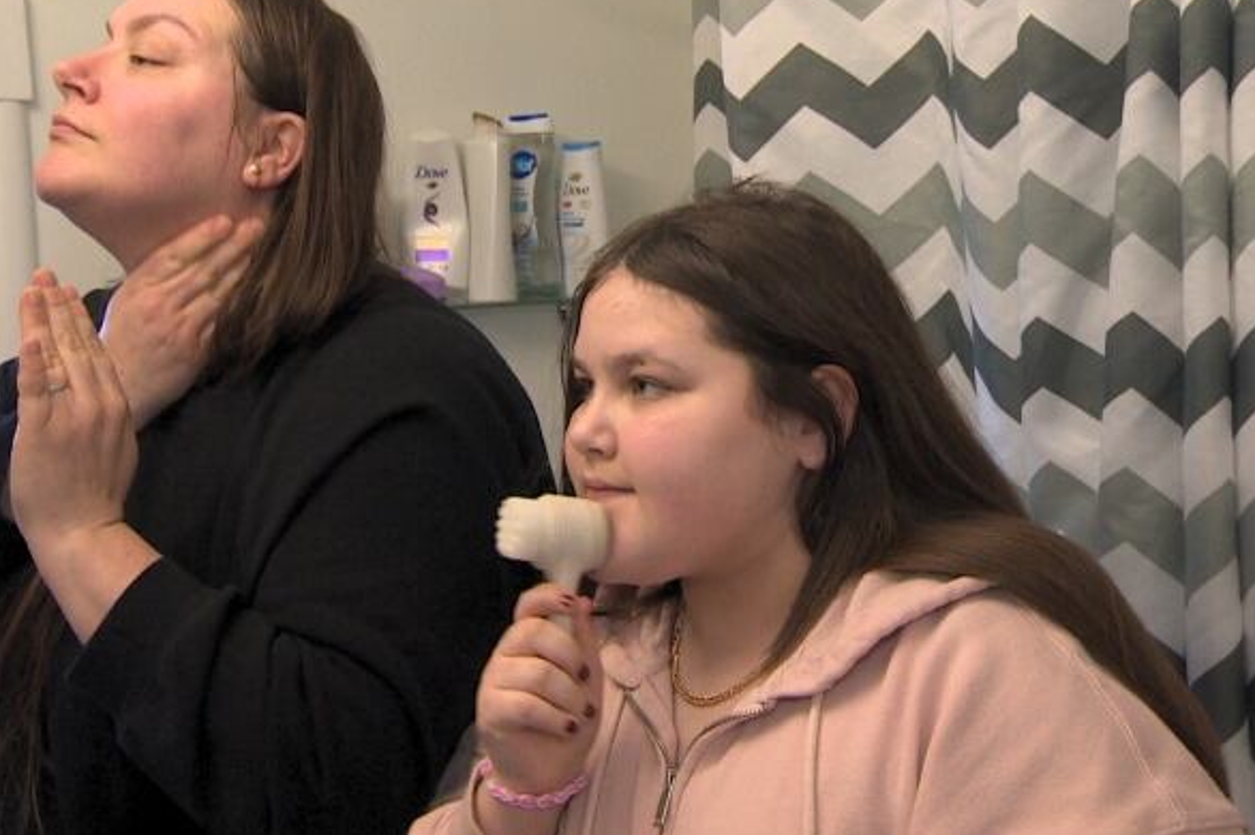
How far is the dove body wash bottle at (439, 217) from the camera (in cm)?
170.0
